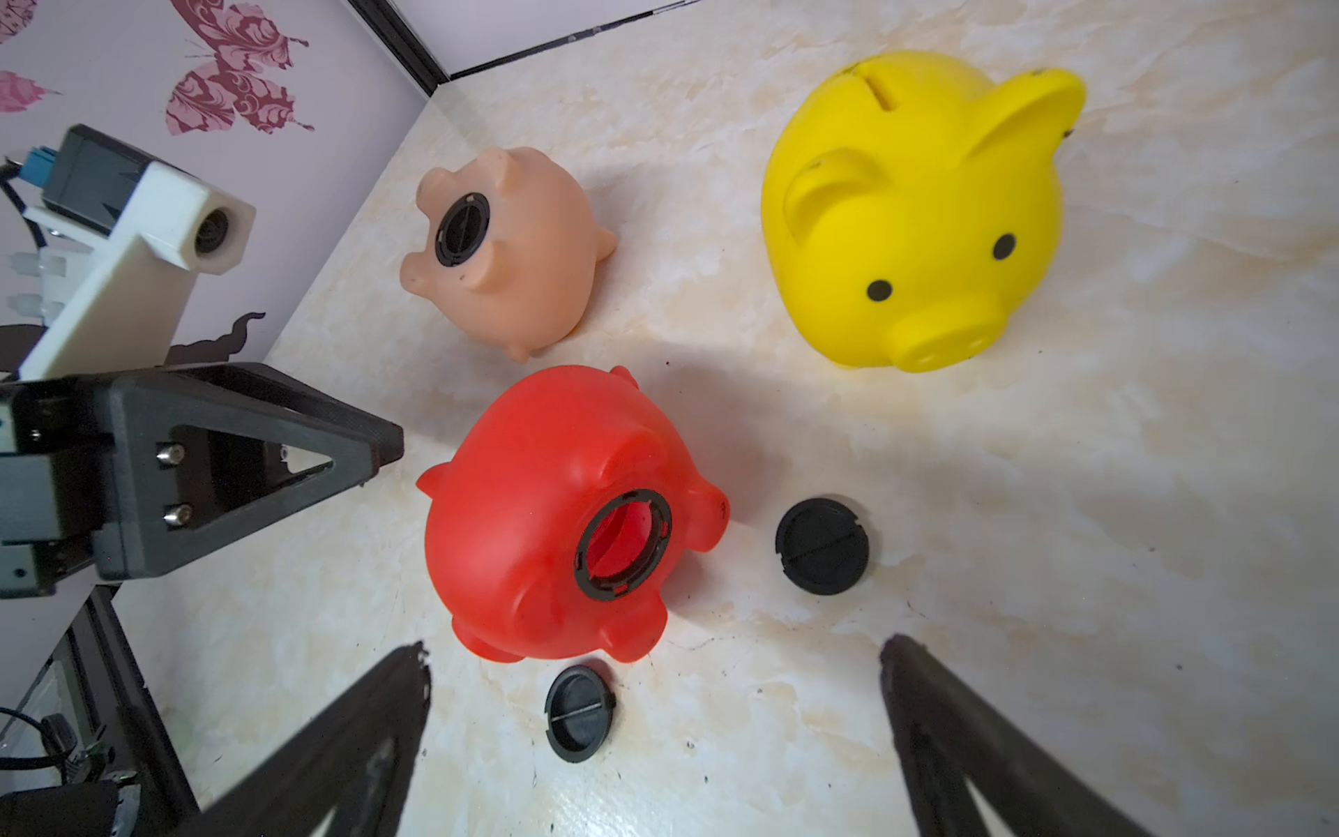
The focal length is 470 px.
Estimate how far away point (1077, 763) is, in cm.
14.8
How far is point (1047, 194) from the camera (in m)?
0.148
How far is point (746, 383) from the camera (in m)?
0.257
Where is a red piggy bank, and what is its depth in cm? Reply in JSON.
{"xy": [536, 501], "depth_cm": 15.5}
